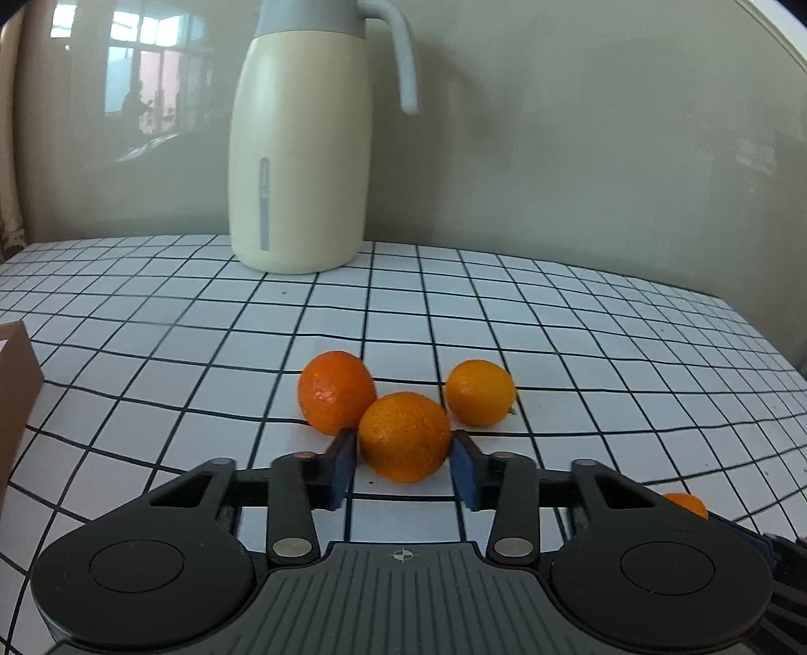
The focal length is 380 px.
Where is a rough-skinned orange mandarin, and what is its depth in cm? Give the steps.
Pixel: (334, 387)
Edge pixels: (312, 426), (357, 358)
Span in the image = sqrt((357 - 312)^2 + (426 - 358)^2) = 82 px
True span ≈ 3.8 cm
Distance = focal length * true span / span in the image = 380 * 3.8 / 82 = 17.6 cm
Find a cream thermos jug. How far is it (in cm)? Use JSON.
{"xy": [301, 130], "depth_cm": 25.4}
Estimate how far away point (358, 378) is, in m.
0.168
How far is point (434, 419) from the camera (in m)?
0.140
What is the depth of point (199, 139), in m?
0.361
